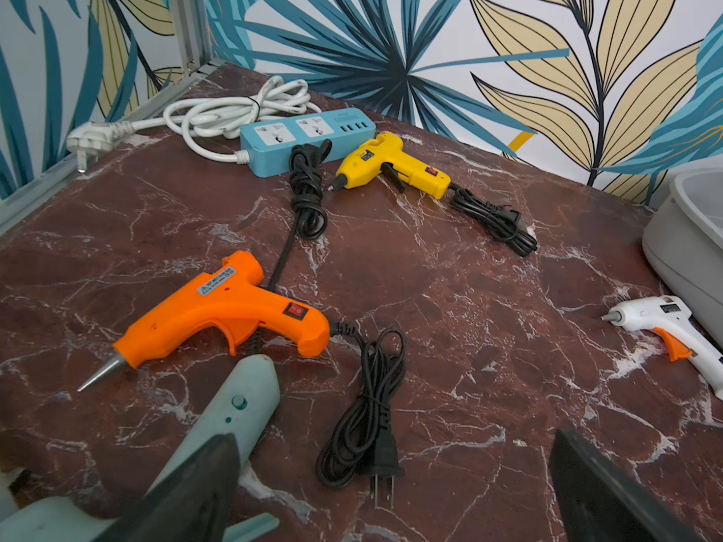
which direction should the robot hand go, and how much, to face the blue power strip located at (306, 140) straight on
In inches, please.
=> left 3.8 in, up 1.3 in
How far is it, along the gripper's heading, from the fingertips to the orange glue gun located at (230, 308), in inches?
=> approximately 5.2 in
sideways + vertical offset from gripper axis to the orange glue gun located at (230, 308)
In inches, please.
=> left 4.5 in, down 1.9 in
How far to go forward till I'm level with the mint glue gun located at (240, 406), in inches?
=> approximately 3.0 in
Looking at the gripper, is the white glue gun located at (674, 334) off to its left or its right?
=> right
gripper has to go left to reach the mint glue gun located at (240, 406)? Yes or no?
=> yes
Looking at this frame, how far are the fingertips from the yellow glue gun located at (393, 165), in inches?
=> approximately 13.5 in
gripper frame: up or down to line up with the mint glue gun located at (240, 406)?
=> down
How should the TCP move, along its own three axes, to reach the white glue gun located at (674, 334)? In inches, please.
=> right 11.8 in, down 5.5 in, forward 8.6 in
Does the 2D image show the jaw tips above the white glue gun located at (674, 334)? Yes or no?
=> no
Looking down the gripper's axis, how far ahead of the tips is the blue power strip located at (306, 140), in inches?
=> approximately 12.6 in
